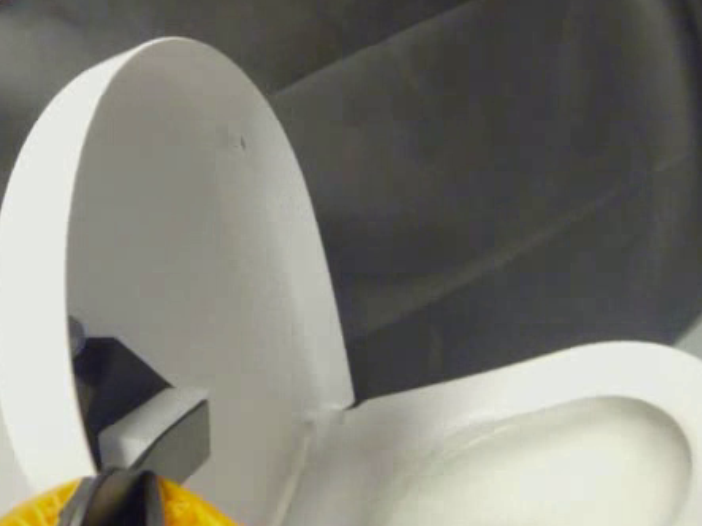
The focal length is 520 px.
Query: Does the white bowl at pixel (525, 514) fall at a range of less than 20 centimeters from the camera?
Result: Nope.
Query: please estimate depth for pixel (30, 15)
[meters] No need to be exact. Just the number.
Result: 0.49
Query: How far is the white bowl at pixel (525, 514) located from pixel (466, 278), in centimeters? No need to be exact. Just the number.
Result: 42
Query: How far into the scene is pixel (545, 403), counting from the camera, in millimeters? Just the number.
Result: 387
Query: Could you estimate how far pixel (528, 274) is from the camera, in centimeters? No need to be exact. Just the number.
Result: 74
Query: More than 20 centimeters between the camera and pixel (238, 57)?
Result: Yep.
